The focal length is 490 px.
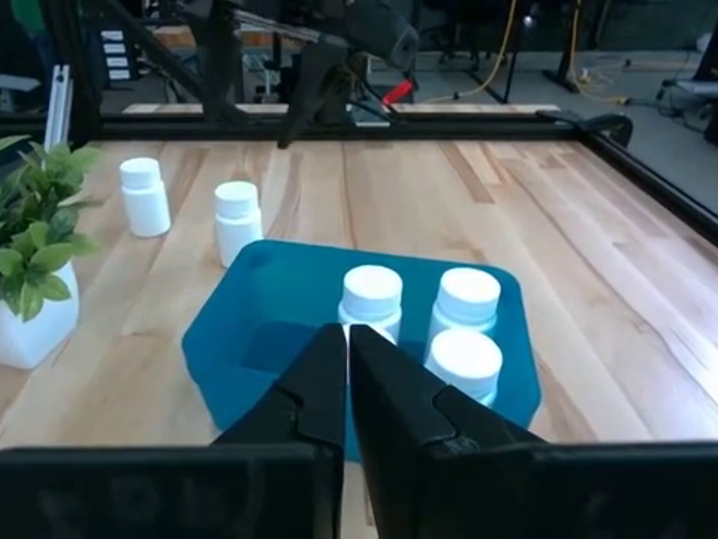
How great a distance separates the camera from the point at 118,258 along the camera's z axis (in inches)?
17.10

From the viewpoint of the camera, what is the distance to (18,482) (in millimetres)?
31

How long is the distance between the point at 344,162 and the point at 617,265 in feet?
1.115

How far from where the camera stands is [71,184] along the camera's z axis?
0.970ft

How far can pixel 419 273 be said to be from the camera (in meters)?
0.322

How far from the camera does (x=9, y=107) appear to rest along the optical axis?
1954mm

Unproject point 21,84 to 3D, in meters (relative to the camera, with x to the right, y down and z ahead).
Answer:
(-1.452, -0.798, 1.938)

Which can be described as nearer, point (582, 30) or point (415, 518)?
point (415, 518)

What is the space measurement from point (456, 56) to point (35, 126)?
4.762 meters

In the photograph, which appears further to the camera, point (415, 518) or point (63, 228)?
point (63, 228)

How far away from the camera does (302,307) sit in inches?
13.79

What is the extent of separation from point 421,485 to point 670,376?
35.8 cm

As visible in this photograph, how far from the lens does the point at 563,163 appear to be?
67.3cm

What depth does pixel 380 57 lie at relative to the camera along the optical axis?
0.320 m

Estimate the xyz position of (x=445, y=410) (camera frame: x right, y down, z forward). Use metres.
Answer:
(0.012, 0.019, 0.069)

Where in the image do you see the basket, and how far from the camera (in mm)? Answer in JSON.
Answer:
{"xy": [268, 322], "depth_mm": 357}

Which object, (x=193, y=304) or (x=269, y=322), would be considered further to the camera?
(x=193, y=304)

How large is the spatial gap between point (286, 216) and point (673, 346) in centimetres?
35.6
